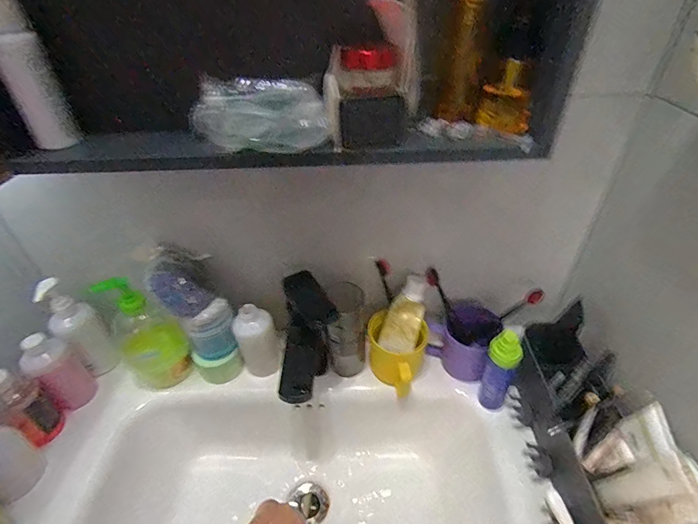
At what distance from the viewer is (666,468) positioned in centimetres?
35.9

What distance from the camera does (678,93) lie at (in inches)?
15.39

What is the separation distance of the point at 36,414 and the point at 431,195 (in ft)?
2.07

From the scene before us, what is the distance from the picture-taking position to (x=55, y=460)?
525mm

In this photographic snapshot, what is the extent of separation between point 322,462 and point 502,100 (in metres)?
0.56

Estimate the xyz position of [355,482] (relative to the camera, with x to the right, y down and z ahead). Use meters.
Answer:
(0.010, 0.335, 0.576)

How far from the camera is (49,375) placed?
0.50 metres

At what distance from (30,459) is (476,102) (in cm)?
66.4

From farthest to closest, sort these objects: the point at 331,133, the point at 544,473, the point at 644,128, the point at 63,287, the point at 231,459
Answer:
the point at 231,459, the point at 63,287, the point at 544,473, the point at 644,128, the point at 331,133

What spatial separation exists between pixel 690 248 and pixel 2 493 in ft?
2.78

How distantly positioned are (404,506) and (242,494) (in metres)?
0.25

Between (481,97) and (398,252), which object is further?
(398,252)

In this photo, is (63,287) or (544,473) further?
(63,287)

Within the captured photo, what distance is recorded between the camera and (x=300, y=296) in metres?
0.53

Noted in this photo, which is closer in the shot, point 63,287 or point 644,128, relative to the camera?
point 644,128

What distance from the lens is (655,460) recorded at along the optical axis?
37.2cm

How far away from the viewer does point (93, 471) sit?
536mm

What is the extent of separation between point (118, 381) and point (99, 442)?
3.39 inches

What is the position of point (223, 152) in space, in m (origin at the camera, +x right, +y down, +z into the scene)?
(-0.118, -0.103, 0.356)

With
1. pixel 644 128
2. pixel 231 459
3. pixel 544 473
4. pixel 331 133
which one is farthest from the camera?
pixel 231 459

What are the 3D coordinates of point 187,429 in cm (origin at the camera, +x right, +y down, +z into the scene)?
(-25.0, 26.1, 58.9)

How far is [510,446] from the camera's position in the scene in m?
0.51

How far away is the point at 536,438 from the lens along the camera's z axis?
0.50m
